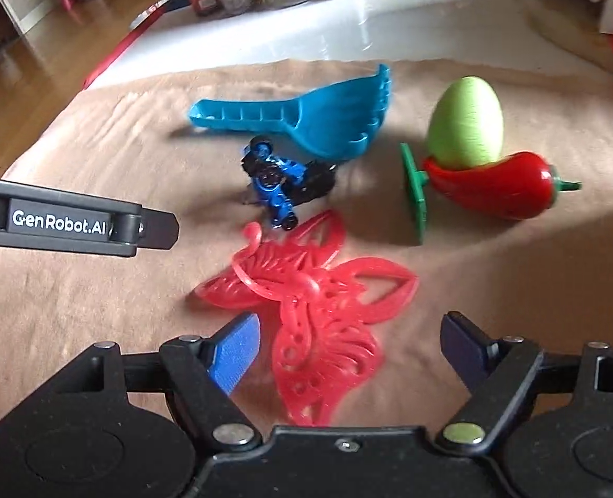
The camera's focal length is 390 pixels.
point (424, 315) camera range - 20.8 centimeters.
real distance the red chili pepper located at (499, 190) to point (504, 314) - 7.1 centimeters.
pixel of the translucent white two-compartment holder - No translucent white two-compartment holder in view.
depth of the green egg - 21.4 centimeters.
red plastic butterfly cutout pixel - (321, 311)
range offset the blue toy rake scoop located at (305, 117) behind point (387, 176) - 5.6 centimeters.
